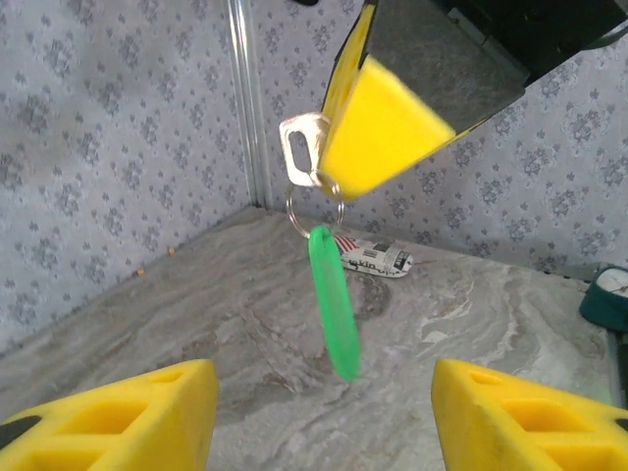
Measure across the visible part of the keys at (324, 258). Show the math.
True size ~ 8.4 cm
Edges: (297, 116), (348, 380)
Size in the image = sqrt((348 - 297)**2 + (380 - 116)**2) = 269 px
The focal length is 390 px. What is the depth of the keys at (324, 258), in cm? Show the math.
Distance = focal length * true size / size in the image = 390 * 8.4 / 269 = 12.2 cm
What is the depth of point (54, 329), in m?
0.577
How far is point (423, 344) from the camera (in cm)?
51.5
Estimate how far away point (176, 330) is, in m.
0.561
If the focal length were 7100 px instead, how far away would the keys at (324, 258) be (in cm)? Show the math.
Distance = focal length * true size / size in the image = 7100 * 8.4 / 269 = 221.7 cm
